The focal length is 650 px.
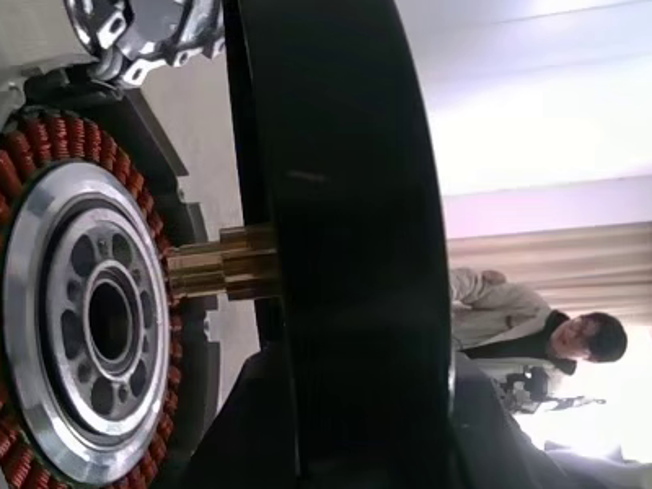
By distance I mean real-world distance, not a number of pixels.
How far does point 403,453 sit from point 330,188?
0.028 meters

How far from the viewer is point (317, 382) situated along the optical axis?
0.061 metres

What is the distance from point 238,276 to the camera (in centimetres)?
8.3

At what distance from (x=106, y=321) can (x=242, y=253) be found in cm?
5.7

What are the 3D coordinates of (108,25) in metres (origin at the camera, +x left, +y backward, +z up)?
(0.037, -0.111, 0.038)

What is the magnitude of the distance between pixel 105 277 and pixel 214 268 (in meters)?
0.046

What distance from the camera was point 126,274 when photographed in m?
0.129

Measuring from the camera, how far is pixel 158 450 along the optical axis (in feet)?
0.454

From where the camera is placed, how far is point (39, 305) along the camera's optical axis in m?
0.103

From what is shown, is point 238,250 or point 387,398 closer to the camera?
point 387,398

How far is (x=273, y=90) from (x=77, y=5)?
5.9 cm

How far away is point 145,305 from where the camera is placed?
0.137 metres

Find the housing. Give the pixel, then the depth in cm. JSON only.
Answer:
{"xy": [69, 318], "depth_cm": 11.0}

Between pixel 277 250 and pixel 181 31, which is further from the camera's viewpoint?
pixel 181 31

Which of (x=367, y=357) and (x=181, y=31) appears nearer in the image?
(x=367, y=357)

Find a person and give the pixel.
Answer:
(545, 334)

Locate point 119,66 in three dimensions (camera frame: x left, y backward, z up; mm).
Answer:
(39, -121, 33)

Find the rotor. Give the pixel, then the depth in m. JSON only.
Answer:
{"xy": [323, 188], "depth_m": 0.058}

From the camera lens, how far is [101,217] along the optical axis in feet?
0.404

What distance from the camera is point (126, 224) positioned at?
132 mm
